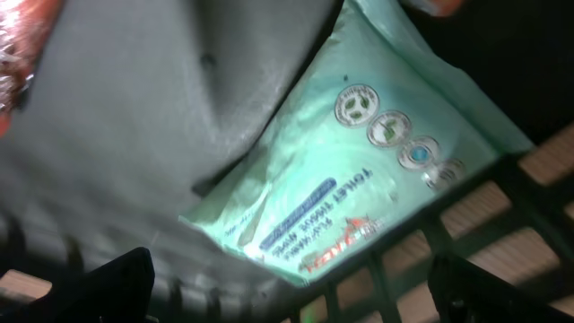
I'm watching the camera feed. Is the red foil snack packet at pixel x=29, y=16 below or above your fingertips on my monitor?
Above
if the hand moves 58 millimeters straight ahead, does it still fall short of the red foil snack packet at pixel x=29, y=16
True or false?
False
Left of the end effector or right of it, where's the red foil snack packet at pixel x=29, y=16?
Left
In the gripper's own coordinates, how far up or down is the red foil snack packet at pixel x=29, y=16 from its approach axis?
73 millimeters up
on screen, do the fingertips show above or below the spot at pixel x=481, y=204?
Below
